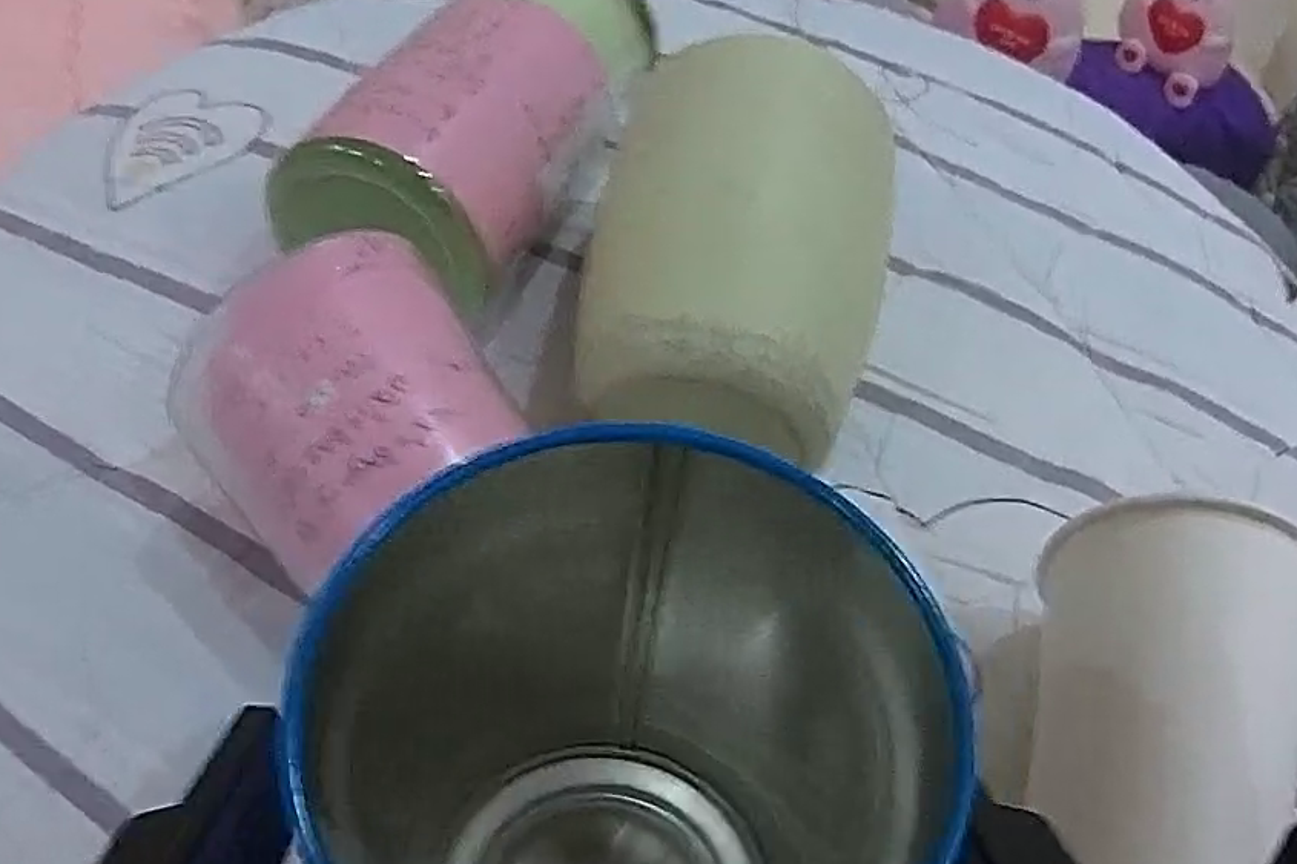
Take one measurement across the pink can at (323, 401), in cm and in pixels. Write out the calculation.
True size ~ 6.0 cm
Endpoints: (216, 479), (451, 309)
Size in the image = sqrt((451 - 216)**2 + (479 - 309)**2) = 290 px
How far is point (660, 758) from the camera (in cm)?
13.9
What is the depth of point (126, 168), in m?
0.294
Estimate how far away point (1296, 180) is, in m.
0.693
